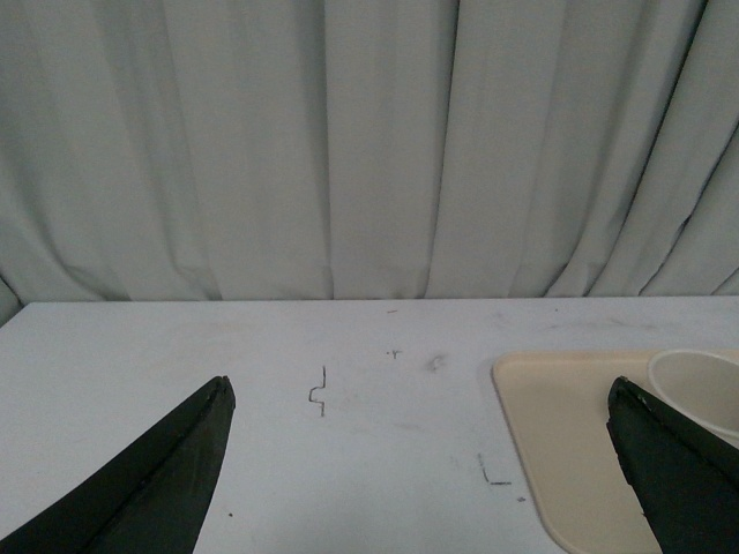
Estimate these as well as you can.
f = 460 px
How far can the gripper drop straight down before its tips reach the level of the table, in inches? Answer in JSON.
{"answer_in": 10.0}
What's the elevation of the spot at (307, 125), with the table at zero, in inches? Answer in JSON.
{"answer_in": 9.1}
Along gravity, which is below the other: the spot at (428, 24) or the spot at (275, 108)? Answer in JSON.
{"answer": "spot at (275, 108)"}
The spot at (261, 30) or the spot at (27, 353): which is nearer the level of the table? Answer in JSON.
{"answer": "spot at (27, 353)"}
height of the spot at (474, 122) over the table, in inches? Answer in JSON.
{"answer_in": 9.2}
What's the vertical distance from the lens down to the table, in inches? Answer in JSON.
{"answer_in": 12.8}
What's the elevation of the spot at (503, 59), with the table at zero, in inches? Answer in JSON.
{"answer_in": 11.4}
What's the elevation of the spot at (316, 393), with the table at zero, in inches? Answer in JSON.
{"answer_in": 0.0}
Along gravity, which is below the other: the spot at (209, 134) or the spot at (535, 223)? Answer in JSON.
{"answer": "spot at (535, 223)"}
